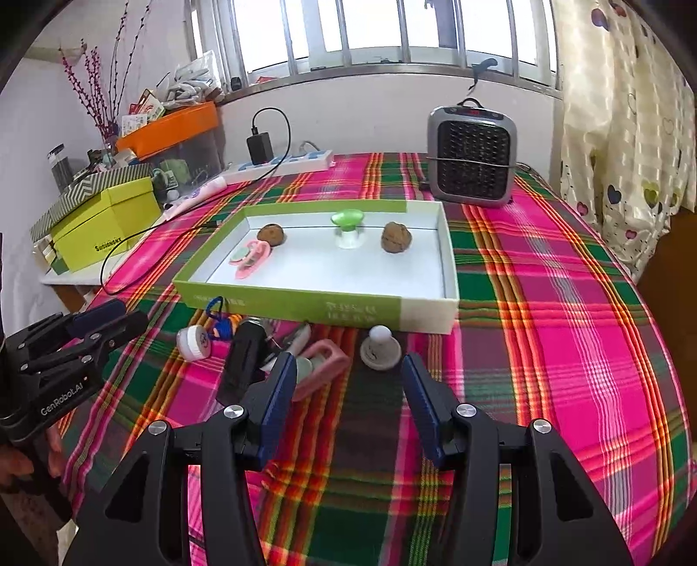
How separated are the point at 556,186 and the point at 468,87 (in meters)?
0.351

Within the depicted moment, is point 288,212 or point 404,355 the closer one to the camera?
point 404,355

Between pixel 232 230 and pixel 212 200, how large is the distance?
8.89 inches

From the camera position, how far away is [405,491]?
0.111 meters

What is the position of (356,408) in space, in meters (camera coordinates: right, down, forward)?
(0.006, 0.071, 0.153)

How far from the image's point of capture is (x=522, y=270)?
222 mm

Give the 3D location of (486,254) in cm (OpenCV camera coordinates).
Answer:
(14.1, -3.7, 24.3)

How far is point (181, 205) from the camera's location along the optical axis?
1.428 feet

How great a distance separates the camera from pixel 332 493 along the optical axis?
11.5 centimetres

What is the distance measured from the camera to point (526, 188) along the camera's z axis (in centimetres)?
37.0

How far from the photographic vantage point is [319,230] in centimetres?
30.4

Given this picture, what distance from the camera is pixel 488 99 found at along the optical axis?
17.76 inches

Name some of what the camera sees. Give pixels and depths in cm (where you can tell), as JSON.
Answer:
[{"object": "blue keyring", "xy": [220, 325]}, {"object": "grey heater", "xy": [472, 159], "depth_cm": 27.4}, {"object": "pink clip", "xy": [250, 259], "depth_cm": 26.1}, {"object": "white floor", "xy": [319, 265], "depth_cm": 25.8}, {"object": "white round cap", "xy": [194, 343], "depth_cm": 17.4}, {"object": "green-topped suction cup", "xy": [347, 227], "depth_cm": 26.4}]

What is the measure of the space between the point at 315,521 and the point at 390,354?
11.2cm

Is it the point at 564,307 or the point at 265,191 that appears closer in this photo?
the point at 564,307

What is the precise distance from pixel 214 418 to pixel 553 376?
0.663ft

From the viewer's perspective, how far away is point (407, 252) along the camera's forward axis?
257 millimetres
